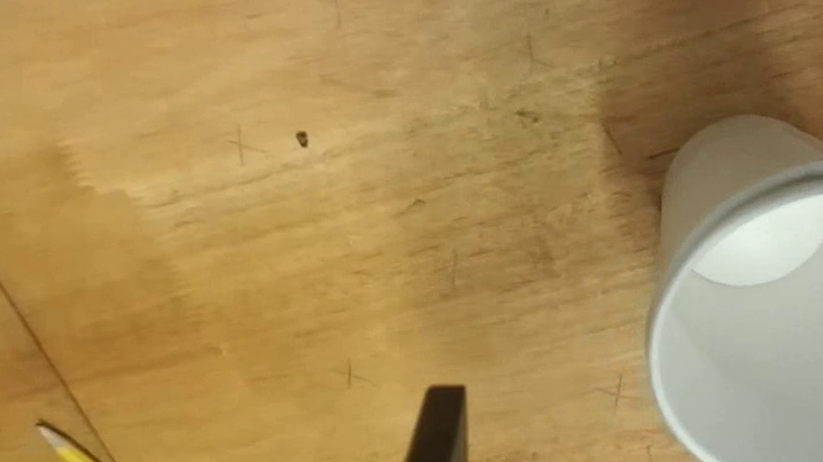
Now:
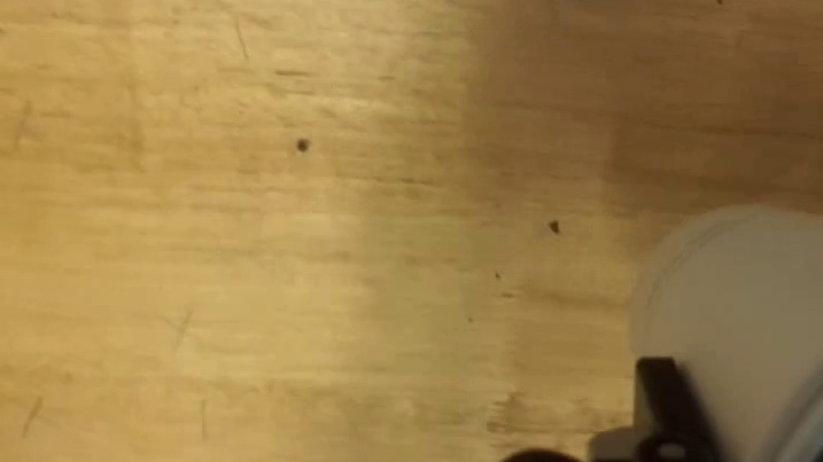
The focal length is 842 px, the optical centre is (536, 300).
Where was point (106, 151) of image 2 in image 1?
[523, 270]
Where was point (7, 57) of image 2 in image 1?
[430, 221]
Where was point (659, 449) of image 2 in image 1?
on the gripper
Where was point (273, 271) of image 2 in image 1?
hidden
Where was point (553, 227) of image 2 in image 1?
out of view
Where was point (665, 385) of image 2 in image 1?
on the gripper
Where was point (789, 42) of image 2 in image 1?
out of view
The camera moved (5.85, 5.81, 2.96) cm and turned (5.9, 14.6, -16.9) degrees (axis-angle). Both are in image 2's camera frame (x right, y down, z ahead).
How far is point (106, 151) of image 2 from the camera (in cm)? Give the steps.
Match in image 1: (523, 270)
Lens distortion: small
Without the rotation = (523, 270) rotated by (-5.9, -14.6, 16.9) degrees = (302, 321)
Shift in x = 302 - 106 = 196 px
Pixels from centre = 302 - 536 = -234 px
Depth = (focal length * move right - pixels from centre * move ahead) / shift = (842 * 5.85 - (-234) * 2.96) / 196 = (4925.7 - (-692.64)) / 196 = 5618.34 / 196 = 28.7 cm
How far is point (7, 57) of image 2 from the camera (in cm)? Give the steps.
Match in image 1: (430, 221)
Lens distortion: small
Without the rotation = (430, 221) rotated by (-5.9, -14.6, 16.9) degrees = (221, 243)
Shift in x = 221 - 7 = 214 px
Pixels from centre = 221 - 536 = -315 px
Depth = (focal length * move right - pixels from centre * move ahead) / shift = (842 * 5.85 - (-315) * 2.96) / 214 = (4925.7 - (-932.4)) / 214 = 5858.1 / 214 = 27.4 cm
